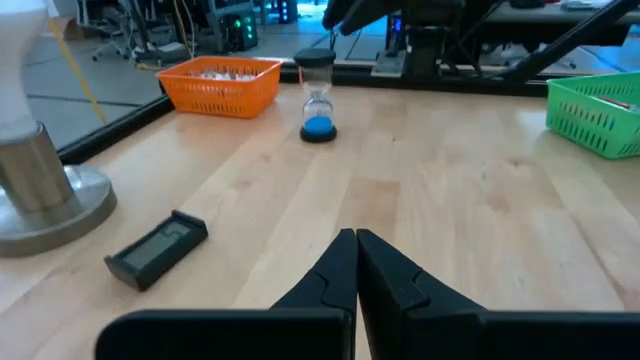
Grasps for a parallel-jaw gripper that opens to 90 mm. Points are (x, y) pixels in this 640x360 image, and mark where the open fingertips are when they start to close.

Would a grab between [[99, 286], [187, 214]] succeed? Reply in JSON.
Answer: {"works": true}

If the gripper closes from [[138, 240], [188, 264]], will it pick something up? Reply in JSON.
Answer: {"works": true}

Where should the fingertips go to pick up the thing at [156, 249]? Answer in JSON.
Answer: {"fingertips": [[98, 279], [214, 226]]}

